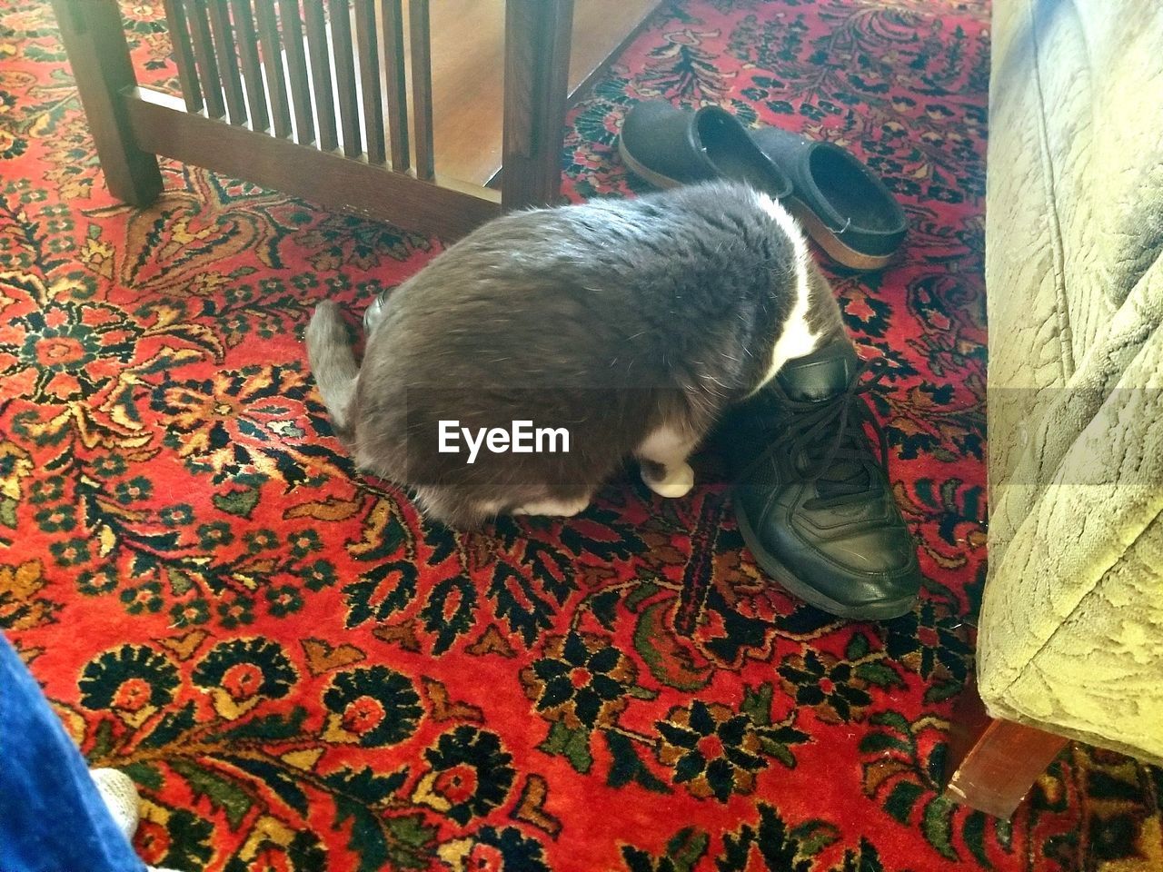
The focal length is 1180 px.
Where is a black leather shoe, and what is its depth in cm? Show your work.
Pixel: (821, 489)
Edge pixels: (784, 365), (860, 617)
Span in the image = √((860 - 784)² + (617 - 365)²) = 263 px
Physical span ≈ 20.0 cm
Distance from the camera = focal length · physical span / span in the image = 1180 · 20.0 / 263 = 89.7 cm
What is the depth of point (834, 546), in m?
0.866
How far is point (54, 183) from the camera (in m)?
1.121
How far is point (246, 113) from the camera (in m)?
1.046
